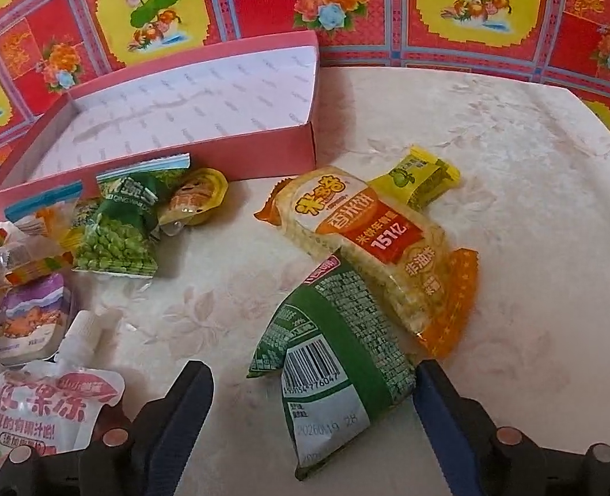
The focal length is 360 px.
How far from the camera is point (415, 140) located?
0.21 meters

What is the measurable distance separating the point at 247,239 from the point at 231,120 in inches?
4.66

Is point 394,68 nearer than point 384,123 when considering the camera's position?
No

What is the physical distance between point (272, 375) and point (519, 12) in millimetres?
340

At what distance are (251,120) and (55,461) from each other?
0.23 m

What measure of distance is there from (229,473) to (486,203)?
17.1 centimetres

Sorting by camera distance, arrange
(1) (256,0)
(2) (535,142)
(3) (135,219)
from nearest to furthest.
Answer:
1. (3) (135,219)
2. (2) (535,142)
3. (1) (256,0)

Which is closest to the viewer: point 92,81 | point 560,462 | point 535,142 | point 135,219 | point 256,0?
point 560,462

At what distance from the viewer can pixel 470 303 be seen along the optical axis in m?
0.13

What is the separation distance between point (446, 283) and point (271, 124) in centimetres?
16.1

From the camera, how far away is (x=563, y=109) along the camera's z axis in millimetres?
228

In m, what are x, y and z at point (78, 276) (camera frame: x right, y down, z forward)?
(-0.127, 0.014, 0.170)

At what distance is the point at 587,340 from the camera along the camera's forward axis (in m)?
0.11

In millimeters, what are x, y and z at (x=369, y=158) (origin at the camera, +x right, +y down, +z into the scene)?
(37, -52, 199)

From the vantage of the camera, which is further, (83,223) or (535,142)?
(535,142)

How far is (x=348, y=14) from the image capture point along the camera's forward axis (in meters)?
0.26

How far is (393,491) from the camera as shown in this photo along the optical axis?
0.309 ft

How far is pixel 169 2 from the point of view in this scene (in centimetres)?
24.8

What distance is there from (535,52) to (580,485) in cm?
34.9

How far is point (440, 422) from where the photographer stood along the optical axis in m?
0.08

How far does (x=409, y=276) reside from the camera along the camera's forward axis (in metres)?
0.12

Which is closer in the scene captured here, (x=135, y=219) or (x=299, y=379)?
(x=299, y=379)

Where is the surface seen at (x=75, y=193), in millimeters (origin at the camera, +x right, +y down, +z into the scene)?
(-134, -34, 174)
